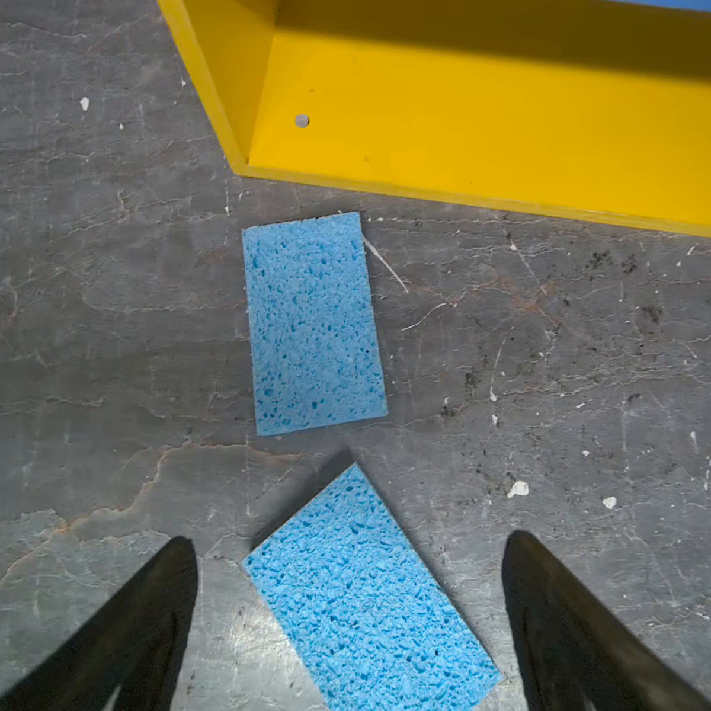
Input: In the wrist camera image, does the gripper need to move up or down to point straight at the light blue sponge at (x=389, y=650)?
Output: down
Input: Should you shift left or right to be lined up with the light blue sponge at (x=389, y=650)?
Output: right
Input: How far ahead of the fingertips, in the direction they point, is the light blue sponge at (x=389, y=650)?
Output: about 5.1 cm
